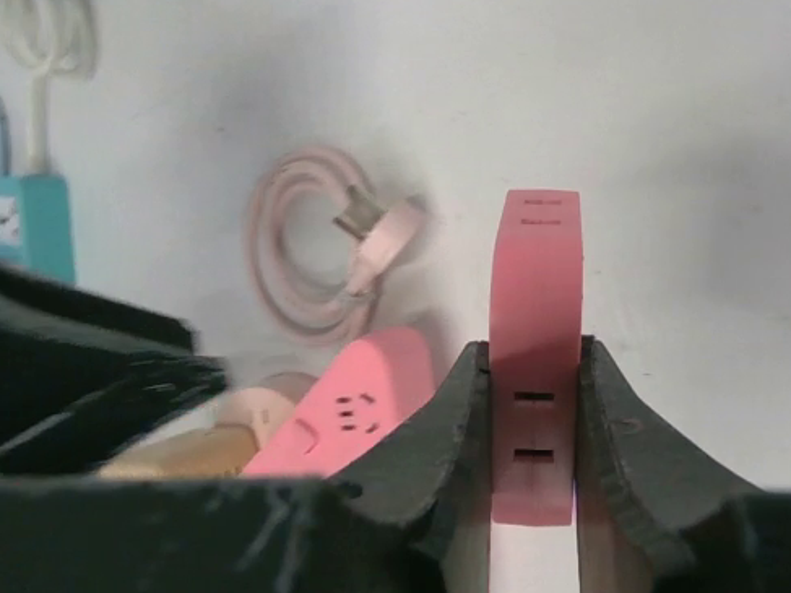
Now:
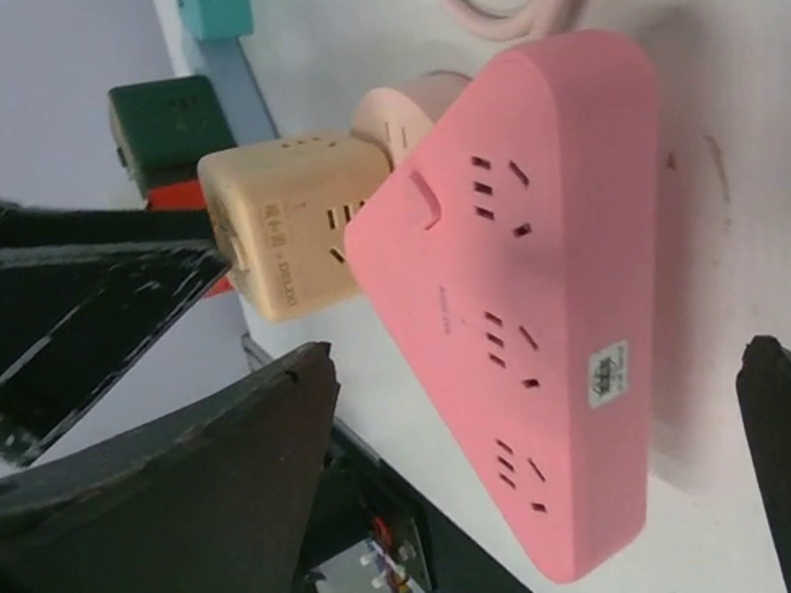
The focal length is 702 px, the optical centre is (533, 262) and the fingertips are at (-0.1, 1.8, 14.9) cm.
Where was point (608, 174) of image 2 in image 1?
[411, 388]
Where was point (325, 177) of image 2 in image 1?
[212, 452]
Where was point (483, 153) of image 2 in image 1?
[344, 394]
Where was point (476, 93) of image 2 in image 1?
[339, 363]
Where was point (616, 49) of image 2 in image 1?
[404, 332]
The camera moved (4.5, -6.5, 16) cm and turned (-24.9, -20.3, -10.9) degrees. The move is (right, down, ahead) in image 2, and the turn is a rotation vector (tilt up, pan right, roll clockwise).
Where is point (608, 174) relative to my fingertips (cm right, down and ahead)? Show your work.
In image 1: (411, 388)
Lens distortion: small
Corrected for the turn = (411, 388) rotated by (24.9, 20.3, 10.9) degrees = (673, 74)
Parallax in y = 74 - 174 = -100 px
Pixels from centre = 74 - 262 = -188 px
Depth = (focal length · move down - pixels from centre · move ahead) / parallax = (702 · (-6.5) - (-188) · 16) / (-100) = (-4563 - (-3008)) / (-100) = -1555 / (-100) = 15.6 cm
Right of the camera = (x - centre x) · depth / focal length = (608 - 533) · 15.6 / 702 = 1.7 cm
Down from the camera = (y - centre y) · depth / focal length = (174 - 262) · 15.6 / 702 = -2.0 cm
From the fingertips = (right, down, depth) - fingertips = (1.7, -2.0, 15.6) - (-0.1, 1.8, 14.9) = (1.8, -3.8, 0.7) cm
Between the fingers? no
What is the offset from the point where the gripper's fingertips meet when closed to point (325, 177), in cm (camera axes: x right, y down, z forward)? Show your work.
In image 1: (212, 452)
Lens distortion: small
Corrected for the turn = (212, 452) rotated by (24.9, 20.3, 10.9) degrees = (485, 101)
Parallax in x = 485 - 325 = 160 px
Pixels from centre = 485 - 533 = -48 px
Depth = (focal length · move right - pixels from centre · move ahead) / parallax = (702 · 4.5 - (-48) · 16) / 160 = (3159 - (-768)) / 160 = 3927 / 160 = 24.5 cm
Right of the camera = (x - centre x) · depth / focal length = (325 - 533) · 24.5 / 702 = -7.3 cm
Down from the camera = (y - centre y) · depth / focal length = (177 - 262) · 24.5 / 702 = -3.0 cm
From the fingertips = (right, down, depth) - fingertips = (-7.3, -3.0, 24.5) - (-0.1, 1.8, 14.9) = (-7.2, -4.8, 9.6) cm
Between the fingers? no
